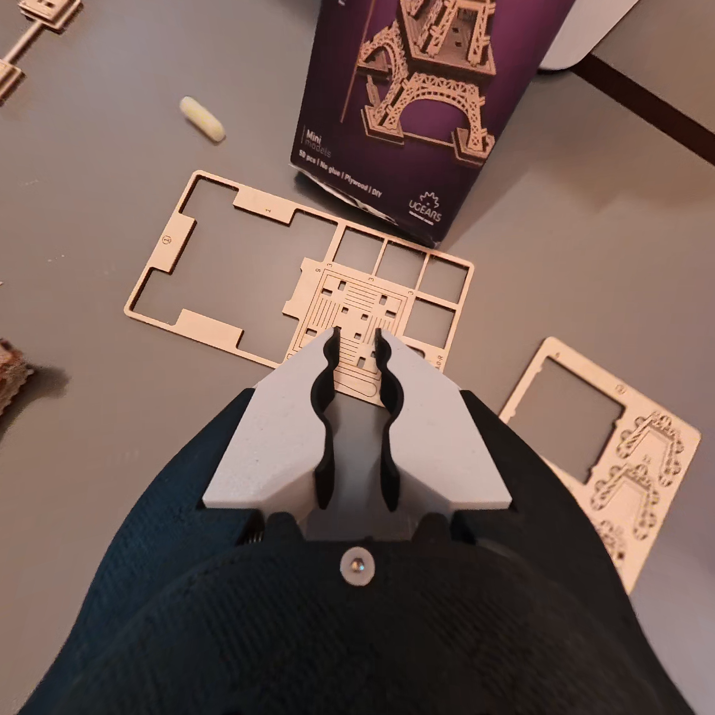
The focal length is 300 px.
Say the depth of the spot at (122, 351). Use cm.
15.3 cm.
What distance separates the spot at (501, 310) from the camera? Use cm.
16.3 cm.
distance from camera to the spot at (205, 645)? Use cm.
4.1 cm.
What's the depth of the spot at (250, 178) in this frame? Use cm.
17.1 cm.
If I'm looking through this camera, how far away is the spot at (557, 97)? Use cm.
18.8 cm.
Which is nearer in depth, the spot at (117, 181) or the spot at (631, 593)?
The spot at (631, 593).
